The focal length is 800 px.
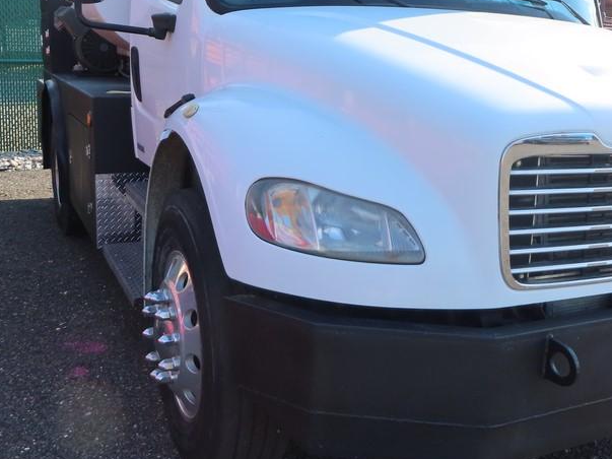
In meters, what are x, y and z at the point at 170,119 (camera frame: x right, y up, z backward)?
(-0.52, 0.42, -3.12)

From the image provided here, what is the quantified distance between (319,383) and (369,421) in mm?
195

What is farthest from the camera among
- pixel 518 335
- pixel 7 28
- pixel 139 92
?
pixel 7 28

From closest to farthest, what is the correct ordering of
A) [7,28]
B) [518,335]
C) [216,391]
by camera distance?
[518,335] → [216,391] → [7,28]

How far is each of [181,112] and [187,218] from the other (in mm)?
495

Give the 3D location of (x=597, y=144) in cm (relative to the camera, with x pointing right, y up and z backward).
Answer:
(81, 23, -216)

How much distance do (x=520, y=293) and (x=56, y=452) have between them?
2.00m

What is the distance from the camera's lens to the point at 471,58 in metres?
2.47

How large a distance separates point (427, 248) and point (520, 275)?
0.94ft

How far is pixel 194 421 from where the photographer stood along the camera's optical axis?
287 centimetres

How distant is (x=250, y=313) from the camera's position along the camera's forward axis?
2.37m

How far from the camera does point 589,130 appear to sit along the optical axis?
2156 millimetres

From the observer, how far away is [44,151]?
7.13 meters

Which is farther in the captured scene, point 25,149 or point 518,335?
point 25,149

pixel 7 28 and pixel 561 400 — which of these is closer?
pixel 561 400

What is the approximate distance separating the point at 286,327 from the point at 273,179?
426 mm

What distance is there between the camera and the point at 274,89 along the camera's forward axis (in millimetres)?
2739

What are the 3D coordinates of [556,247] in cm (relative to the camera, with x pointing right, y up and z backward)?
(72, -5, -224)

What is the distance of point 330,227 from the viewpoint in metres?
2.23

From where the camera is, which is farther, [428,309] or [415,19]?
[415,19]

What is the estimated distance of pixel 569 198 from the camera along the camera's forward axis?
7.27 ft

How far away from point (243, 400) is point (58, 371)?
1.72m

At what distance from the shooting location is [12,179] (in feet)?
29.5
